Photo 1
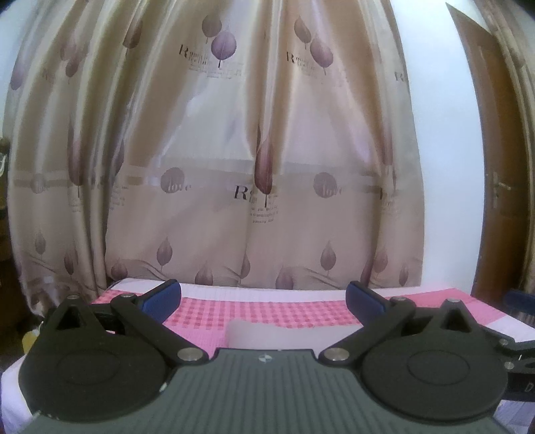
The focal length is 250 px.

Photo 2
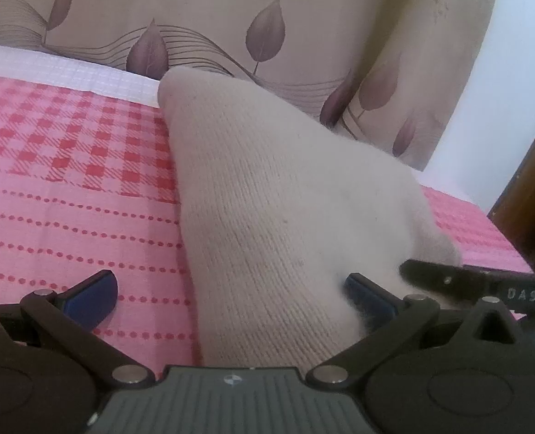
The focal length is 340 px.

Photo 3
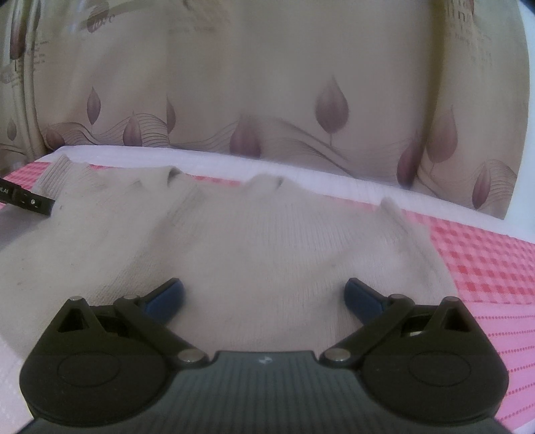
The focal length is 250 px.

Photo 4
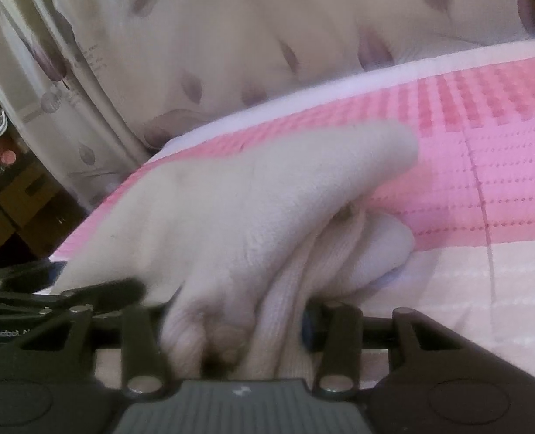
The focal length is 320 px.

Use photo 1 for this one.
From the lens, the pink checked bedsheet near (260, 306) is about 62 cm away.
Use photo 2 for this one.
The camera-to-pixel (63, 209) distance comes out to 17 cm.
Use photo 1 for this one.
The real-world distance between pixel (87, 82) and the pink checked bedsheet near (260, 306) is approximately 87 cm.
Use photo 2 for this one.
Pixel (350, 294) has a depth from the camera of 13 cm.
